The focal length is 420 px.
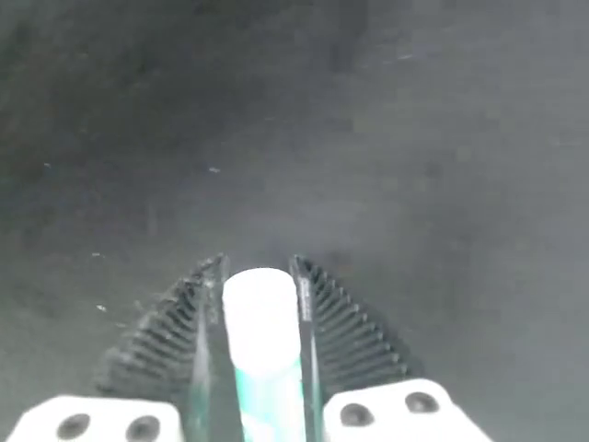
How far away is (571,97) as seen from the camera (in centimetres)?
16.1

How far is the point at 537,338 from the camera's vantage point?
19.2cm

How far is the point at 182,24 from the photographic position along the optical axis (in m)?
0.133

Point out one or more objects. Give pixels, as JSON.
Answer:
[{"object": "white-capped teal tube", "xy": [263, 349]}]

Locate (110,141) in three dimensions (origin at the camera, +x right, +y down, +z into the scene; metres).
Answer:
(-0.059, -0.025, 0.140)

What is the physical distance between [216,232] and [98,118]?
0.055 metres

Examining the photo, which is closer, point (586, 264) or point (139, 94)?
point (139, 94)

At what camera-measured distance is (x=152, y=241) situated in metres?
0.151

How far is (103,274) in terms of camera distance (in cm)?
15.1

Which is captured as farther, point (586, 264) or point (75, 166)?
point (586, 264)

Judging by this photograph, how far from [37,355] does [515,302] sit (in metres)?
0.196

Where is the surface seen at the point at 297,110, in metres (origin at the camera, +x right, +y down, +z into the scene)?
(0.003, -0.037, 0.147)

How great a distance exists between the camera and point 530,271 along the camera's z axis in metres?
0.181

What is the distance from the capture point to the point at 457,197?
16.6 cm

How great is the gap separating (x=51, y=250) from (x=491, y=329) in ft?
0.596

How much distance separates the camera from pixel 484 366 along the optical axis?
19.2cm

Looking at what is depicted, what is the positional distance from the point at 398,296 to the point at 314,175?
6.4 cm
